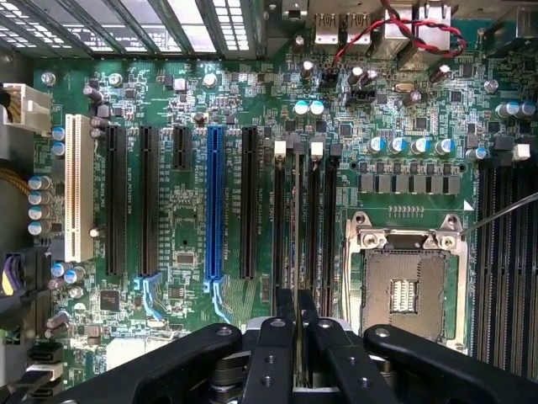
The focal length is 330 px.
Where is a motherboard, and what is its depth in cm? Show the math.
Position in the image: (217, 185)
Edge pixels: (41, 221), (479, 185)
Apparent size = sqrt((479 - 41)^2 + (221 - 185)^2) = 439 px
Real size ≈ 27.1 cm
Depth = focal length * real size / apparent size = 330 * 27.1 / 439 = 20.4 cm
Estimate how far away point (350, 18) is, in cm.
18.3
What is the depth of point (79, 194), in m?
0.190
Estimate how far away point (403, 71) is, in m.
0.200
